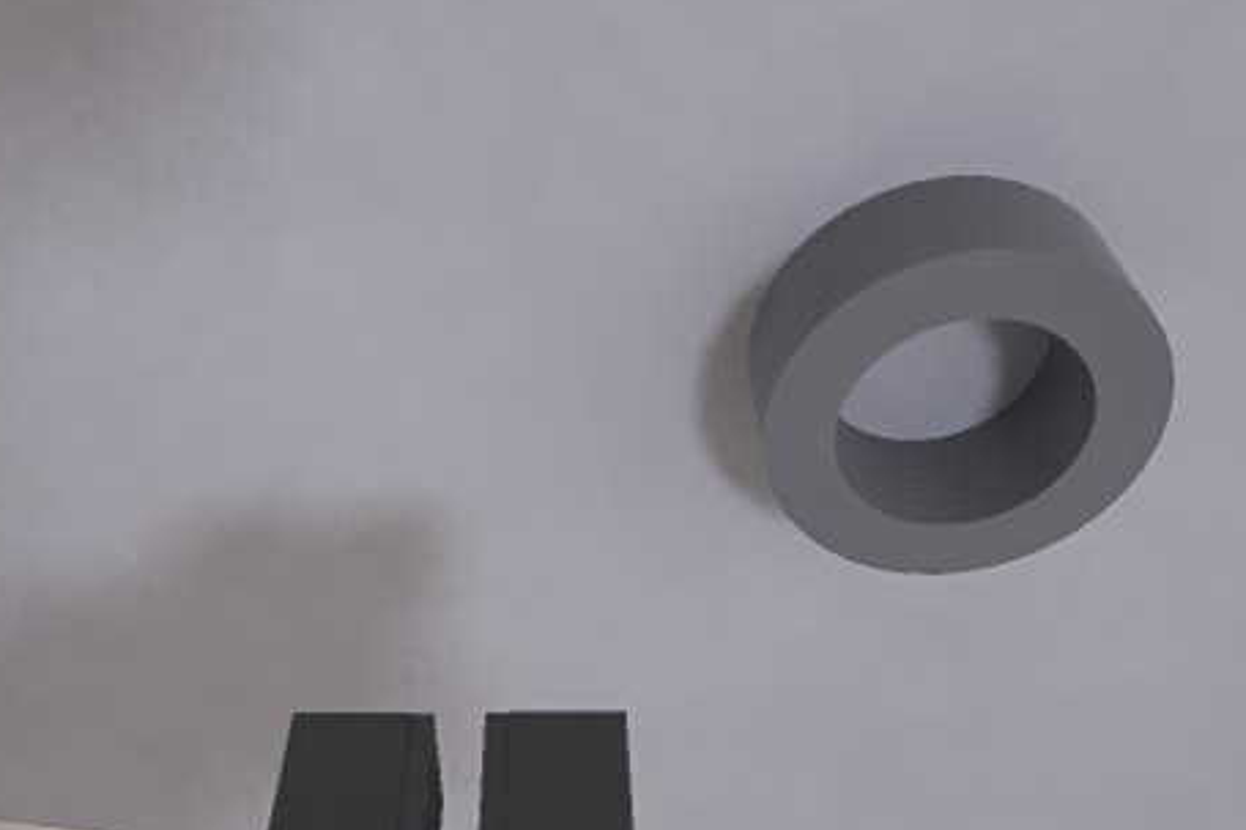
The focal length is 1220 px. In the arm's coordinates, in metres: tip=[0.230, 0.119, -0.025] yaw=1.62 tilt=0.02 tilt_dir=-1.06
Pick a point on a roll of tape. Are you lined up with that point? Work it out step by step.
Roll of tape: pixel (984, 467)
Going straight down, the gripper lands at: (498, 397)
Offset right in the picture: about 0.068 m
Offset up in the picture: about -0.005 m
Picture right, in the arm's axes = (cos(yaw), sin(yaw)) = (cos(1.62), sin(1.62)) = (-0.049, 0.999)
Picture up, in the arm's axes = (-sin(yaw), cos(yaw)) = (-0.999, -0.049)
Move = offset right * picture right + offset up * picture up = 0.068 * (-0.049, 0.999) + (-0.005) * (-0.999, -0.049) = (0.002, 0.068) m
Goal = tip + move = (0.230, 0.119) + (0.002, 0.068) = (0.232, 0.187) m
Length of the move = sqrt(0.002^2 + 0.068^2) = 0.068 m
Lined up (within 0.02 m)? 0.068 >= 0.02, so no
